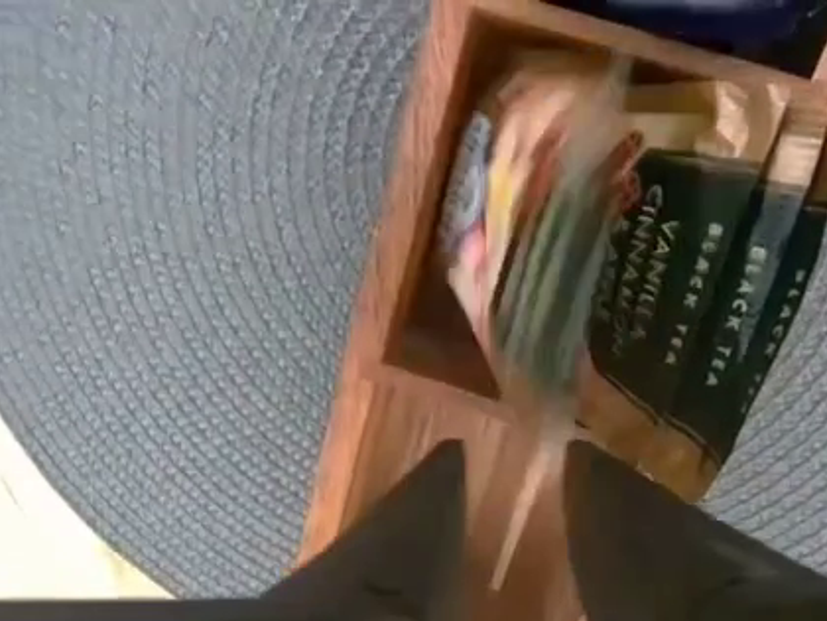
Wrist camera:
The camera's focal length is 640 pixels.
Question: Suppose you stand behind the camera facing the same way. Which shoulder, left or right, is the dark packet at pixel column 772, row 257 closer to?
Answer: Right.

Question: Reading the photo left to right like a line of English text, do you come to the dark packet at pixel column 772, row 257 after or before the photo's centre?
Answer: After.

